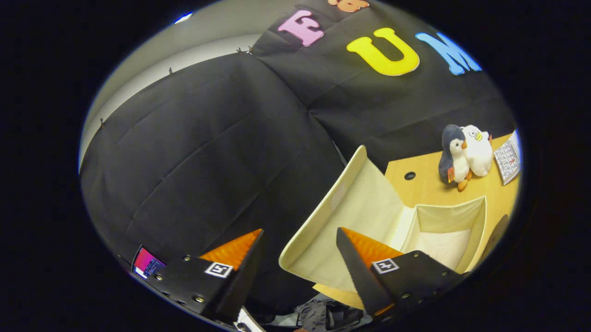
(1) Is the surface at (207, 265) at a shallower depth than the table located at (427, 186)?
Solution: Yes
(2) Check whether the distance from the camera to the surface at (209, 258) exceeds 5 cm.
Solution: Yes
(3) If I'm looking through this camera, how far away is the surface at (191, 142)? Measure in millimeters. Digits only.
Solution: 534
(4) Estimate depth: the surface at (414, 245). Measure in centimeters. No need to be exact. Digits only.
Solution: 31
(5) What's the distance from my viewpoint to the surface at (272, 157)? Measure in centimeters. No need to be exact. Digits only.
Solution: 73
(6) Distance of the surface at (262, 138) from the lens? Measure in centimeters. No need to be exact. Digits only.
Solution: 72
